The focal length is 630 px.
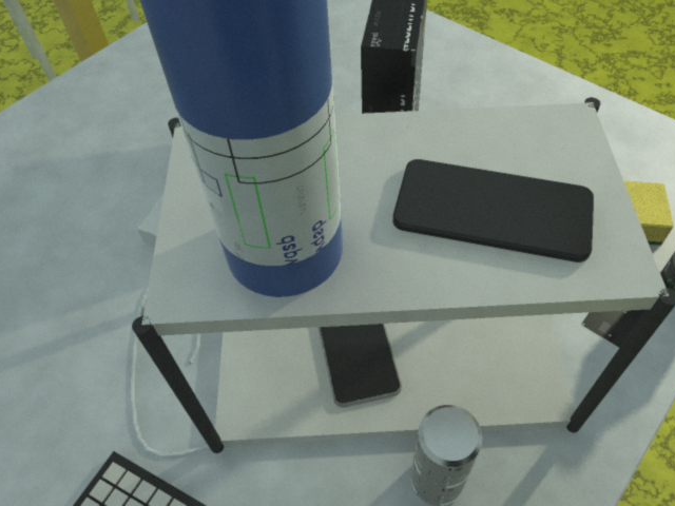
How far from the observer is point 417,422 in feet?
2.109

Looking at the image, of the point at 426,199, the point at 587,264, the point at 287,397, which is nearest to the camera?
the point at 587,264

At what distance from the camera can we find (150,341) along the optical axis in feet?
1.476

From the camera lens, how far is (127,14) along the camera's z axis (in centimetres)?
242.1

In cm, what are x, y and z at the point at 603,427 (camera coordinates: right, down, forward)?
(27.8, 18.2, 64.7)

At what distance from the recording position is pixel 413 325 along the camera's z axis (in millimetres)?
708

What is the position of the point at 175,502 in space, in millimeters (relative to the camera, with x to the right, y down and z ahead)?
(-155, 239, 610)

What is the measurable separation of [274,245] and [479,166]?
0.206 meters

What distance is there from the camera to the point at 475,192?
0.488 metres

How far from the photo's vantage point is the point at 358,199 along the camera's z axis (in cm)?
50.0

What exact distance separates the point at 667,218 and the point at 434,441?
445 mm

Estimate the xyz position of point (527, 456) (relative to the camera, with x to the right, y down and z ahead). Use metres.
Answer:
(0.194, 0.208, 0.634)

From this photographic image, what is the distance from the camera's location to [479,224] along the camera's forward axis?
1.542ft

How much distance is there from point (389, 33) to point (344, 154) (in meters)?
0.204

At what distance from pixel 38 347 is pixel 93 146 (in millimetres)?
322

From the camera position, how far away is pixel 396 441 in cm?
65.0

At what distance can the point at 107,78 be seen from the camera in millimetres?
1007

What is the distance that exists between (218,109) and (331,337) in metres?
0.422

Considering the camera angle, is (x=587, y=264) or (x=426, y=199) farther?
(x=426, y=199)

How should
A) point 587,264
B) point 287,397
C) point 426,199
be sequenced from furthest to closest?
point 287,397 > point 426,199 > point 587,264

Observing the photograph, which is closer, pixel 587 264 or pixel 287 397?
pixel 587 264

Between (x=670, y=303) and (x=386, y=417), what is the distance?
312mm
